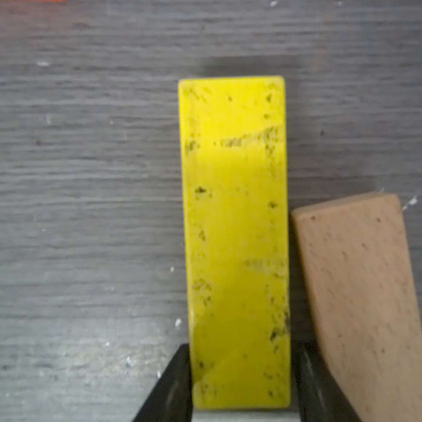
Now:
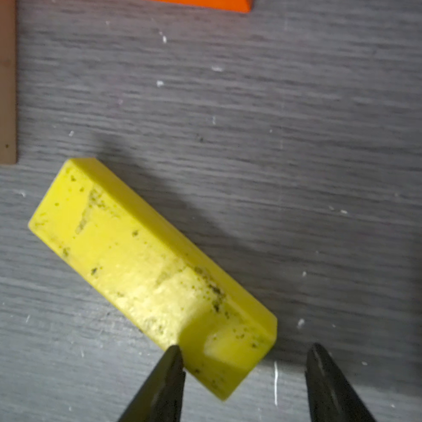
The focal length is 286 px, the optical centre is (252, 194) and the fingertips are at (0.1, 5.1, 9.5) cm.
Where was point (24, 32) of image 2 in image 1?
out of view
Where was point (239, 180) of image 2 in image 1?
[86, 180]
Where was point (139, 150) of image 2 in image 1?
out of view
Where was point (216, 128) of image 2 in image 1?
[52, 128]
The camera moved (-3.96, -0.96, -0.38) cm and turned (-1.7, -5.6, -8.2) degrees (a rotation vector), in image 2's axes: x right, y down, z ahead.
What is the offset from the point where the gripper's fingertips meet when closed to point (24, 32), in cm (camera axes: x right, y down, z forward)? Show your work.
Same point in image 1: out of view, so can't triangulate
Depth by eye ≈ 10.8 cm
Right of the camera ≈ -8.7 cm
Down from the camera ≈ -5.7 cm
From the fingertips = (right, down, depth) - fingertips = (-8.7, -5.7, 10.8) - (0.1, 5.1, 9.5) = (-8.8, -10.8, 1.3) cm
Between the fingers? no
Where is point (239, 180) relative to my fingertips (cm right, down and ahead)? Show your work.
Same point in image 1: (86, 180)
Lens distortion: small
With the camera's turn undone = (86, 180) rotated by (1.7, 5.6, 8.2) degrees = (125, 152)
Shift in x = 125 - 239 = -114 px
Pixels from centre = 125 - 252 = -127 px
Depth = (focal length × move right - pixels from centre × move ahead) / shift = (286 × (-3.96) - (-127) × (-0.38)) / (-114) = (-1132.56 - 48.26) / (-114) = -1180.82 / (-114) = 10.4 cm
Right of the camera = (x - centre x) × depth / focal length = (239 - 252) × 10.4 / 286 = -0.5 cm
Down from the camera = (y - centre y) × depth / focal length = (180 - 194) × 10.4 / 286 = -0.5 cm
From the fingertips = (right, down, depth) - fingertips = (-0.5, -0.5, 10.4) - (0.1, 5.1, 9.5) = (-0.6, -5.6, 0.9) cm
Between the fingers? no
